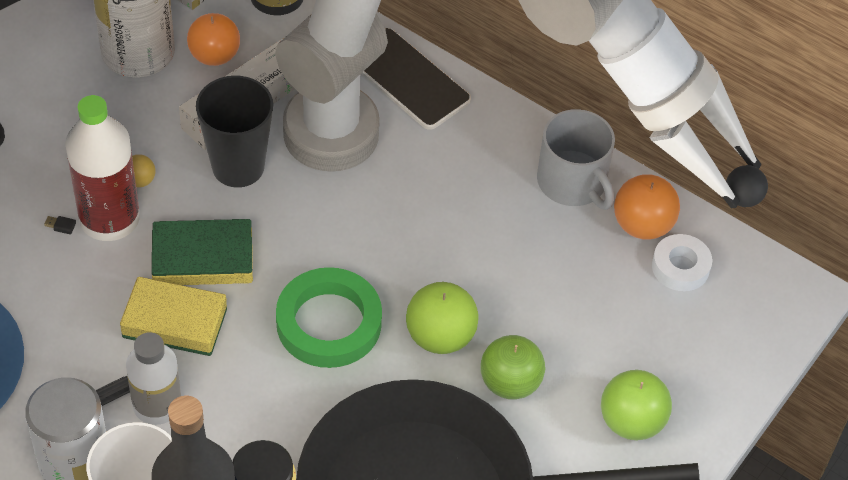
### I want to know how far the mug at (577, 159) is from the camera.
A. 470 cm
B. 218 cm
B

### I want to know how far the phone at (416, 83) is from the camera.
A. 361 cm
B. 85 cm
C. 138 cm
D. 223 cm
D

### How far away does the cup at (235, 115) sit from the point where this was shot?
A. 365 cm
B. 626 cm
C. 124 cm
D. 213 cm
D

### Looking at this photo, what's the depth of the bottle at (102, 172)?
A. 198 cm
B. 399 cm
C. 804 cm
A

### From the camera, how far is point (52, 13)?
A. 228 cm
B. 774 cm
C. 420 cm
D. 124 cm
A

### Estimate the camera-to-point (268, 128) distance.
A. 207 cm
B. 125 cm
A

